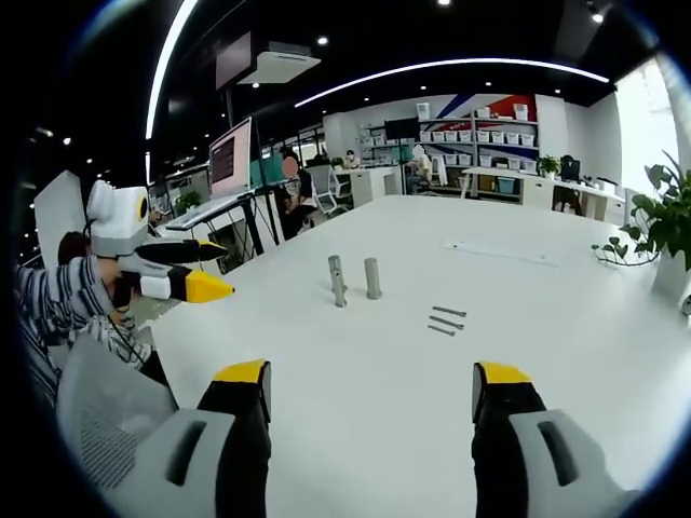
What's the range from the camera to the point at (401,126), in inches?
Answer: Roughly 135.9 inches
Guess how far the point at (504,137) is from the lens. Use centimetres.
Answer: Roughly 355.2 centimetres
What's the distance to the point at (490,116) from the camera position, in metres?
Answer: Roughly 3.632 metres
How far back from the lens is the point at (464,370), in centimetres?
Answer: Roughly 21.6 centimetres
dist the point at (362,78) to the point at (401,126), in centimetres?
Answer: Roughly 141.5 centimetres
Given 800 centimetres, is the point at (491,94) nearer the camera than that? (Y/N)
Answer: Y
